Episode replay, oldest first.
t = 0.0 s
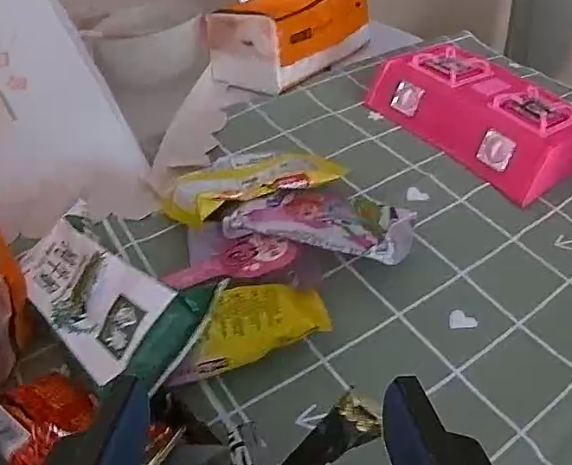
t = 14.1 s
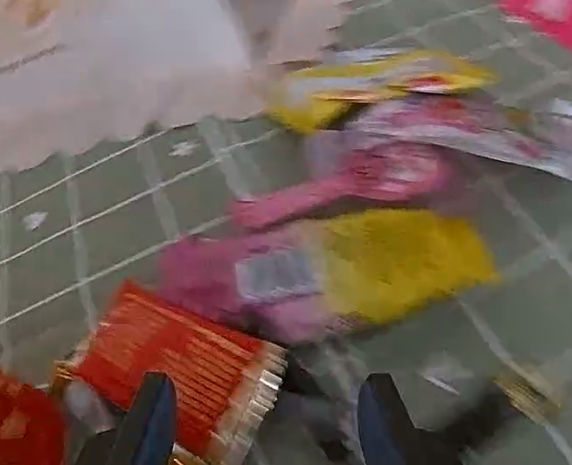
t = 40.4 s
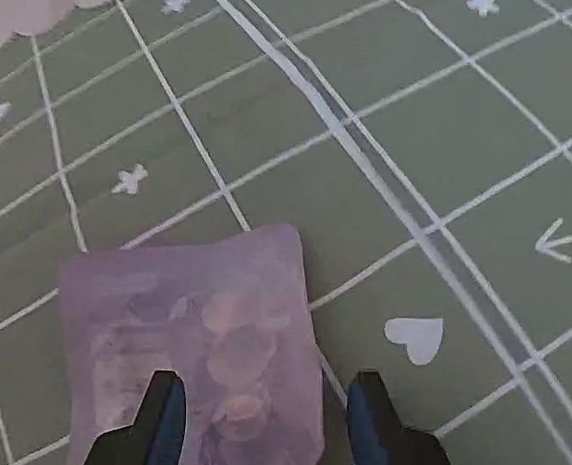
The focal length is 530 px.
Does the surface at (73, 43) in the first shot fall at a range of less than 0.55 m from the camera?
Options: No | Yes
Yes
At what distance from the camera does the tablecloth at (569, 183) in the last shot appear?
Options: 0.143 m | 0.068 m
0.143 m
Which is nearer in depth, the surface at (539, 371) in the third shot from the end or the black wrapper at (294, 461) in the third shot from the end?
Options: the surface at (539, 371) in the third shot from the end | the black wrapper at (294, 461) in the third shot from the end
the black wrapper at (294, 461) in the third shot from the end
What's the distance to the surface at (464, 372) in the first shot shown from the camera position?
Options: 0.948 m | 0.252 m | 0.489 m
0.252 m
